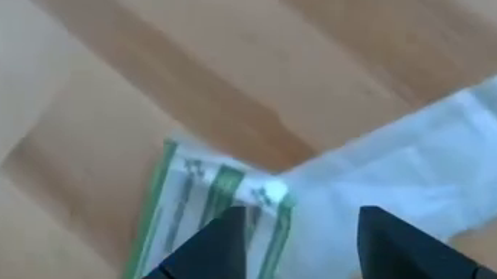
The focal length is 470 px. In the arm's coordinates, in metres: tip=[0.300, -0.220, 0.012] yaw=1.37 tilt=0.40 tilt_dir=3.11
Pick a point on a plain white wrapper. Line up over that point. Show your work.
Plain white wrapper: at (428, 172)
Going straight down, the gripper lands at: (308, 216)
Error right in the image ~ 0.032 m
Error up in the image ~ 0.012 m
Image right, in the arm's axes = (cos(yaw), sin(yaw)) = (cos(1.37), sin(1.37)) = (0.199, 0.980)
Image up, in the arm's axes = (-sin(yaw), cos(yaw)) = (-0.980, 0.199)
Move = error right * image right + error up * image up = 0.032 * (0.199, 0.980) + 0.012 * (-0.980, 0.199) = (-0.005, 0.034) m
New position = tip + move = (0.300, -0.220) + (-0.005, 0.034) = (0.295, -0.186) m
Length of the move = sqrt((-0.005)**2 + 0.034**2) = 0.034 m
Lined up before moving (within 0.02 m)? 0.034 >= 0.02, so no
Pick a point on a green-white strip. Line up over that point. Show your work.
Green-white strip: at (174, 208)
Going straight down, the gripper lands at: (308, 216)
Error right in the image ~ -0.037 m
Error up in the image ~ 0.002 m
Image right, in the arm's axes = (cos(yaw), sin(yaw)) = (cos(1.37), sin(1.37)) = (0.199, 0.980)
Image up, in the arm's axes = (-sin(yaw), cos(yaw)) = (-0.980, 0.199)
Move = error right * image right + error up * image up = -0.037 * (0.199, 0.980) + 0.002 * (-0.980, 0.199) = (-0.009, -0.036) m
New position = tip + move = (0.300, -0.220) + (-0.009, -0.036) = (0.291, -0.256) m
Length of the move = sqrt((-0.009)**2 + (-0.036)**2) = 0.037 m
Lined up before moving (within 0.02 m)? 0.037 >= 0.02, so no
